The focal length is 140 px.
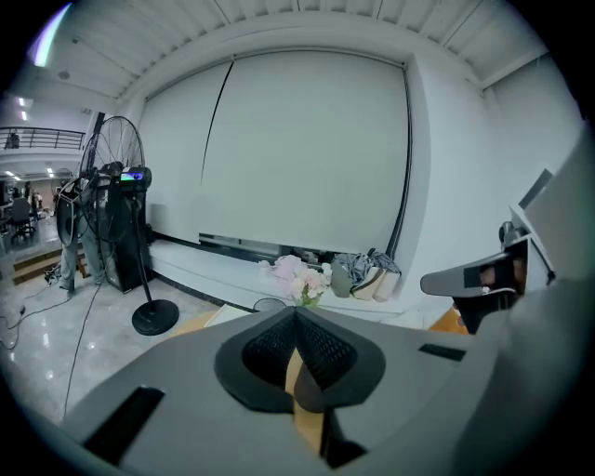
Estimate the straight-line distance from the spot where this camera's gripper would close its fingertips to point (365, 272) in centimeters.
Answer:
88.7

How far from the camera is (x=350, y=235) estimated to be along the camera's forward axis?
1074mm

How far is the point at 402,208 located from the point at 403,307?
788 mm

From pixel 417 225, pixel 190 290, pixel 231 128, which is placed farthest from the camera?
pixel 190 290

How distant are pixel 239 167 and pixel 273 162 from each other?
293 millimetres

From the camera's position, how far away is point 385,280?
2.816 ft

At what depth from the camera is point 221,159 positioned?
40.45 inches

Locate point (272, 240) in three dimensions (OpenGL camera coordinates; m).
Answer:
(-0.186, -0.004, -1.142)

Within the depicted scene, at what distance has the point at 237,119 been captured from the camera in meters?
0.935

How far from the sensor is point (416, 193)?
0.822 meters

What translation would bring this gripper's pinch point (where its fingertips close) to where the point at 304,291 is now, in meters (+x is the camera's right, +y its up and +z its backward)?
(0.020, -0.106, -0.307)

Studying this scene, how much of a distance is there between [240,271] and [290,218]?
24.53 inches

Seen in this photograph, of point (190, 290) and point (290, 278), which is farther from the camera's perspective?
point (190, 290)

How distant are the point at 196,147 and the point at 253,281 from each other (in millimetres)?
1354

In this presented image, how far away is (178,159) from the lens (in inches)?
42.37

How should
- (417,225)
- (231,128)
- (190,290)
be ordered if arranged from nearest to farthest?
(417,225)
(231,128)
(190,290)

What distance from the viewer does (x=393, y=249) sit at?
1042 millimetres

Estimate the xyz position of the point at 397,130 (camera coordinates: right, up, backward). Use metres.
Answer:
(0.827, 0.888, -0.815)

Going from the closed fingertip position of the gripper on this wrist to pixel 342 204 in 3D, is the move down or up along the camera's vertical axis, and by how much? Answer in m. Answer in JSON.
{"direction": "up", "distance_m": 0.326}

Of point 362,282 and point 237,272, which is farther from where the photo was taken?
point 237,272

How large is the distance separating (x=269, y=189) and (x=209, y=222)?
64.1 cm

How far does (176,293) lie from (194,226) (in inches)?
28.89

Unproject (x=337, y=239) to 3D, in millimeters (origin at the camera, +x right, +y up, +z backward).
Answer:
(331, 3, -1092)

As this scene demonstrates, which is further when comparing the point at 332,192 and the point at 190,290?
the point at 190,290

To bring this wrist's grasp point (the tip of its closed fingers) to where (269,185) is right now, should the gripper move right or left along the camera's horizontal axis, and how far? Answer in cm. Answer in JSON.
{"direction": "left", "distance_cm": 21.2}

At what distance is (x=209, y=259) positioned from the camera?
1241mm

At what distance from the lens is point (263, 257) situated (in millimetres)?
1341
